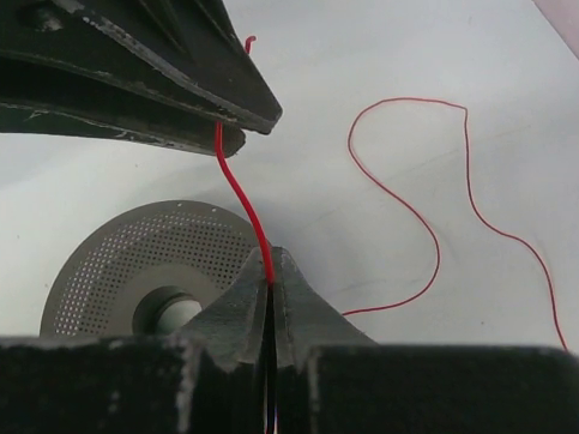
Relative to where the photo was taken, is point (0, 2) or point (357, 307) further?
point (357, 307)

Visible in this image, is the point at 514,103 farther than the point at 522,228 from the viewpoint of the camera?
Yes

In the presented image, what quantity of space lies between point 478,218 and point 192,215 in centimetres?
26.6

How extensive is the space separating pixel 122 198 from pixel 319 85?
0.238 metres

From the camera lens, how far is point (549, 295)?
421 mm

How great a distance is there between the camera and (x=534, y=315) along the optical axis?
1.362 ft

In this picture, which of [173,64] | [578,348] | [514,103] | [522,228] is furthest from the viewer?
[514,103]

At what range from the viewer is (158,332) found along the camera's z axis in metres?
0.420

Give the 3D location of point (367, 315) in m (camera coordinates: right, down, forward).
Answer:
(0.069, 0.086, 0.420)

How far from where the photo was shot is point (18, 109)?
11.1 centimetres

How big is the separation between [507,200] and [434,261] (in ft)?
0.315

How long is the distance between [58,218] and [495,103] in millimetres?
464

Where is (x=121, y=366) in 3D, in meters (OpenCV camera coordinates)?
(-0.012, 0.011, 0.033)

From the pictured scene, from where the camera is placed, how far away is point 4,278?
17.48 inches

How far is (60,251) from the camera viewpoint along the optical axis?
452 millimetres

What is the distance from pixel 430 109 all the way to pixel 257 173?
0.193 m

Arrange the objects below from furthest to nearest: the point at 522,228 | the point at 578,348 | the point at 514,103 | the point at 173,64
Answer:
the point at 514,103, the point at 522,228, the point at 578,348, the point at 173,64

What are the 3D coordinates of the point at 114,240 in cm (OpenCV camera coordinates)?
(-14.4, 1.8, 38.4)

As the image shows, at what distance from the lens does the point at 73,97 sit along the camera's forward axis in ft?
0.378

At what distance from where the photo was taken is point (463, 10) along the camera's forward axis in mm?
533

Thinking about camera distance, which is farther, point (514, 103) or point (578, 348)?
point (514, 103)

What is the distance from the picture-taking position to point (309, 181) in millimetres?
467
